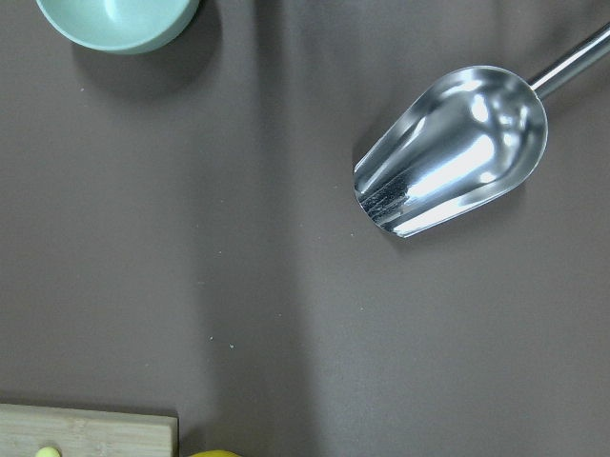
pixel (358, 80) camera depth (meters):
0.37
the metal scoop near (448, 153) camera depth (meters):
0.35
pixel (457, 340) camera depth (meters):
0.37
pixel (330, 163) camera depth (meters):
0.37
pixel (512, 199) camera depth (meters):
0.36
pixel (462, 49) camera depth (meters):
0.36
